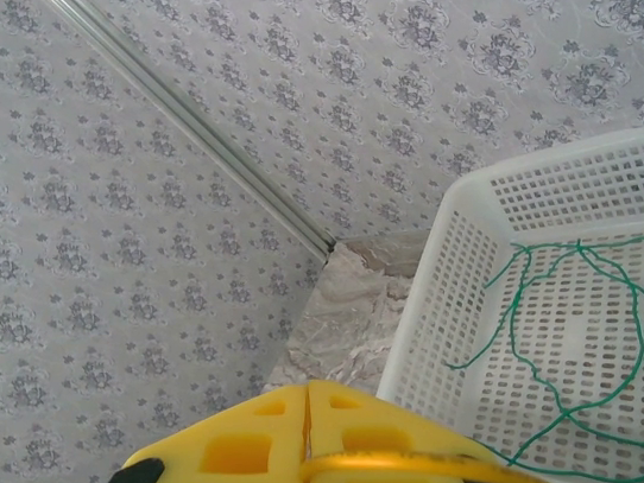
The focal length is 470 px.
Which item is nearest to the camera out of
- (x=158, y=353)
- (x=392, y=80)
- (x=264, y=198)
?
(x=392, y=80)

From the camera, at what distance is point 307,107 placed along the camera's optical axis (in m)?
0.651

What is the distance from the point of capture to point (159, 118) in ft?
2.450

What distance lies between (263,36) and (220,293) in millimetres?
426

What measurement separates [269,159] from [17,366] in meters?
0.483

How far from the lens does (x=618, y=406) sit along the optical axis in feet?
1.348

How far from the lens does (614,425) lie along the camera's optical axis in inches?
15.89

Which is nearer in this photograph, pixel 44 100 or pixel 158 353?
pixel 44 100

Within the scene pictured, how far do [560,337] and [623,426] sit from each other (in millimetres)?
104

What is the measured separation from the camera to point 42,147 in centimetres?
62.7

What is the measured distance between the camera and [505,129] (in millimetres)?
539

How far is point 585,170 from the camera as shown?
50.1cm

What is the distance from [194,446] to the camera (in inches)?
2.67

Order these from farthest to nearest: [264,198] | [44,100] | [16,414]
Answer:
[264,198], [44,100], [16,414]

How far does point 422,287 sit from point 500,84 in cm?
23.2

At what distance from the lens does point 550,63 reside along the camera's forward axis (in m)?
0.452

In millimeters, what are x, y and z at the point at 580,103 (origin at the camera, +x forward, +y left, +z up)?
(473, -260, 139)

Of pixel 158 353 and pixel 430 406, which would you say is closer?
pixel 430 406

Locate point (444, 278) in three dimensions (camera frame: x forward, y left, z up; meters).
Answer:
(0.536, -0.139, -0.042)

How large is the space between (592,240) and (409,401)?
0.904ft

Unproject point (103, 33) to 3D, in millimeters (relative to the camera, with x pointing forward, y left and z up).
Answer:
(678, 331, 316)

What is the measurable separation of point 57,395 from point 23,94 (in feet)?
1.377

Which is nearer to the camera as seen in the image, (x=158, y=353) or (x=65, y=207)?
(x=65, y=207)
